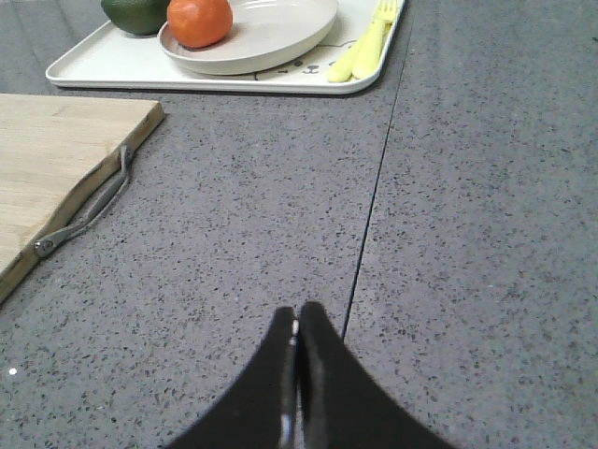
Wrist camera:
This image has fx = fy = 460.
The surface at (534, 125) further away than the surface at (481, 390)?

yes

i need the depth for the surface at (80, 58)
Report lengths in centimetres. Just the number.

56.2

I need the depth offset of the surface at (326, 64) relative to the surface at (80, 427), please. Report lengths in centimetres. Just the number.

23.4

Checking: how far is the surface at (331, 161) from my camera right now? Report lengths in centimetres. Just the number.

35.8

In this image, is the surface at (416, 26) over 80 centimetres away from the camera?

no

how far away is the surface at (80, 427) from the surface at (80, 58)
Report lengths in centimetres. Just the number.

46.7

